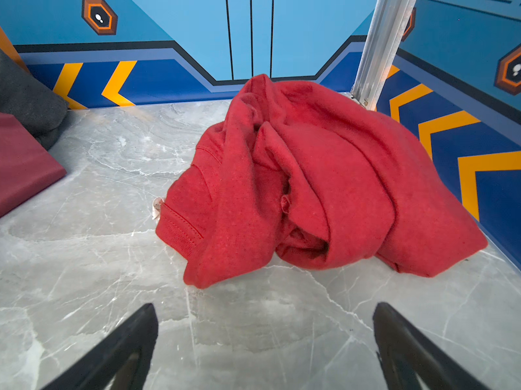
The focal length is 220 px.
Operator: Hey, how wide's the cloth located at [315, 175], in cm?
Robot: 22.6
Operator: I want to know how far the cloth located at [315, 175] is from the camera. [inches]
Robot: 6.1
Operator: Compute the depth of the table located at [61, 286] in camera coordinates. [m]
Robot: 0.174
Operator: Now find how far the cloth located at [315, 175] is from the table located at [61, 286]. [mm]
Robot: 214
